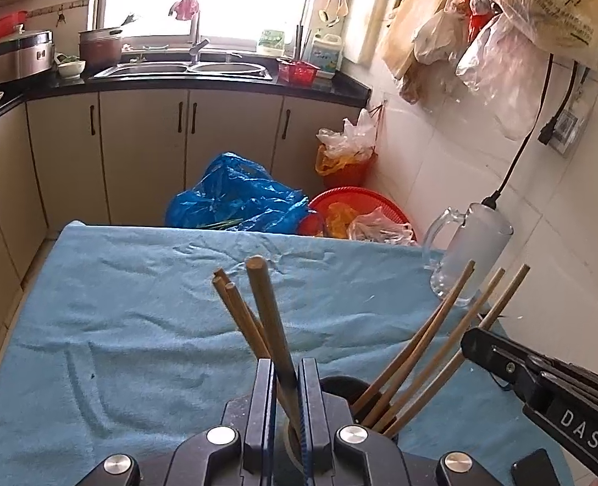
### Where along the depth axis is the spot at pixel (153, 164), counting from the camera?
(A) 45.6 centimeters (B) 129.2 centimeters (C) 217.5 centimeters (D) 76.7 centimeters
(B) 129.2 centimeters

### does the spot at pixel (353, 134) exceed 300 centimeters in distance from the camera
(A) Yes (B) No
(B) No

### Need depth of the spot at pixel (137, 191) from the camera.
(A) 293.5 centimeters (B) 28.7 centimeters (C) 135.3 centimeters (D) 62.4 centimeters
(C) 135.3 centimeters

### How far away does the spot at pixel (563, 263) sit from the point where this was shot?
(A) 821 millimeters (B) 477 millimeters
(B) 477 millimeters

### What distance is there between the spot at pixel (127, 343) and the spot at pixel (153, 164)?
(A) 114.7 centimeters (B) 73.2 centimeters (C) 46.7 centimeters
(A) 114.7 centimeters

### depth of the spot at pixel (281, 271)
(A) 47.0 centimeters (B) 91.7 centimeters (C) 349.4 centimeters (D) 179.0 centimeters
(A) 47.0 centimeters

